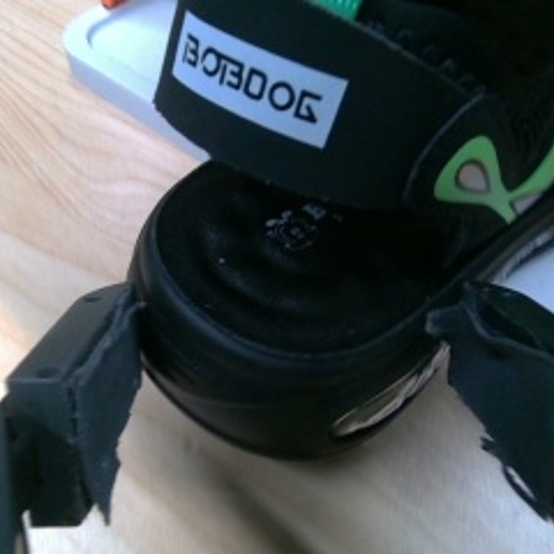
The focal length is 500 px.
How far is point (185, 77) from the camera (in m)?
0.082
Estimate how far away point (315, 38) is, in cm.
7.6
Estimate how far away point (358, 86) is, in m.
0.078
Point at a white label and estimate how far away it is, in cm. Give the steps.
Location: (280, 93)
Endpoints: (240, 114), (267, 51)
Apparent size = sqrt((267 - 240)^2 + (114 - 51)^2) = 69 px
Real size ≈ 1.0 cm
Depth = focal length * real size / apparent size = 500 * 1.0 / 69 = 7.2 cm
